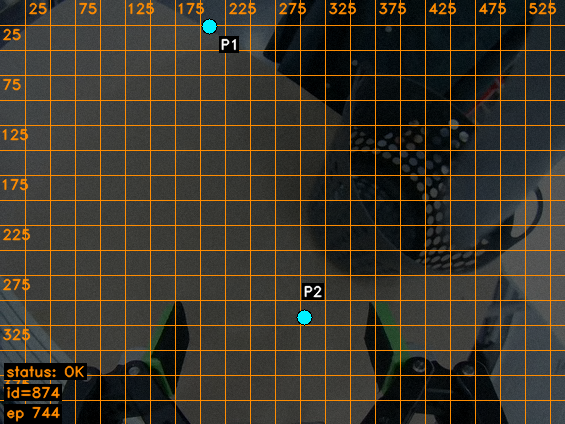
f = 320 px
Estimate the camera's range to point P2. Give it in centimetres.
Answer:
43.9 centimetres
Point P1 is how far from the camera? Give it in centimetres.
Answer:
166.8 centimetres
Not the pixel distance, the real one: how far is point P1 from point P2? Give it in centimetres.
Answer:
186.6 centimetres
